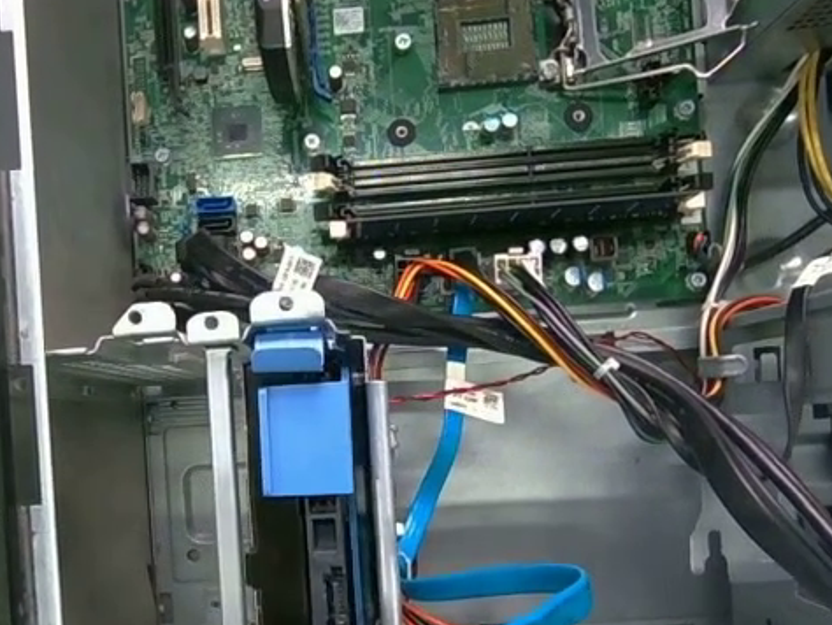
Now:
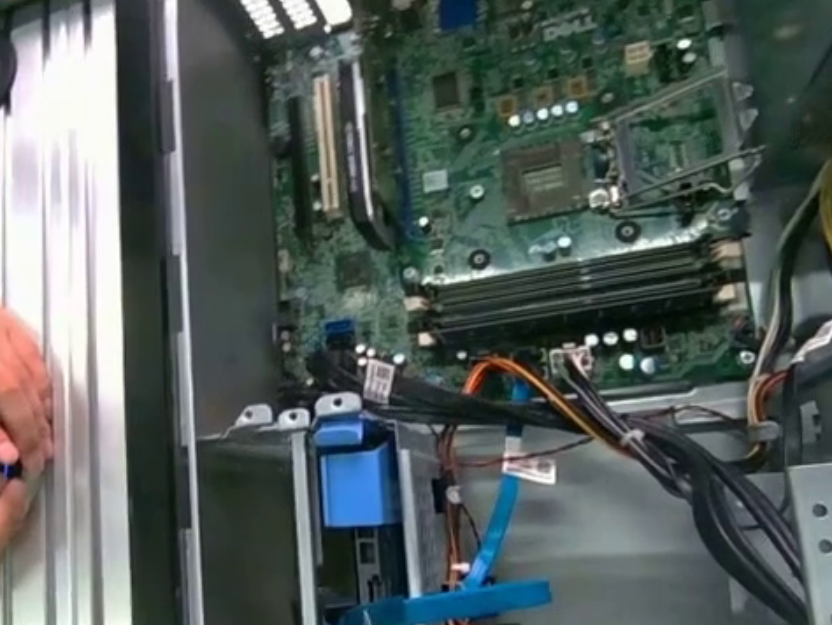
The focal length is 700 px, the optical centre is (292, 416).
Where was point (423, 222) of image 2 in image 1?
[335, 73]
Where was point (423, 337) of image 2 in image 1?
[336, 227]
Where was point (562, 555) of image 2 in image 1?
[476, 501]
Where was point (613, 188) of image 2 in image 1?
[567, 59]
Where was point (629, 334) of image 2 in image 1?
[579, 242]
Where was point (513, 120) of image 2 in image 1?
out of view
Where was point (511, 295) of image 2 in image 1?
[444, 182]
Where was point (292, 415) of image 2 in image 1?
[209, 321]
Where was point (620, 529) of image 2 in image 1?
[541, 471]
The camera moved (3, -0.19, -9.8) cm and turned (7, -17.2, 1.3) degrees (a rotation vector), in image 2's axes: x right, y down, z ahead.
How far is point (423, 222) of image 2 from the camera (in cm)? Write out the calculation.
Same point in image 1: (335, 73)
Lens distortion: small
Corrected for the turn = (335, 73) rotated by (-7, 17.2, -1.3) degrees = (541, 153)
Shift in x = 541 − 423 = 118 px
Pixels from centre = 541 − 292 = 249 px
Depth = (focal length × move right − pixels from centre × move ahead) ÷ shift = (700 × 3 − 249 × (-9.8)) ÷ 118 = (2100 − (-2440.2)) ÷ 118 = 4540.2 ÷ 118 = 38.5 cm
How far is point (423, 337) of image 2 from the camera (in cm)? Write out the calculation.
Same point in image 1: (336, 227)
Lens distortion: small
Corrected for the turn = (336, 227) rotated by (-7, 17.2, -1.3) degrees = (550, 304)
Shift in x = 550 − 423 = 127 px
Pixels from centre = 550 − 292 = 258 px
Depth = (focal length × move right − pixels from centre × move ahead) ÷ shift = (700 × 3 − 258 × (-9.8)) ÷ 127 = (2100 − (-2528.4)) ÷ 127 = 4628.4 ÷ 127 = 36.4 cm
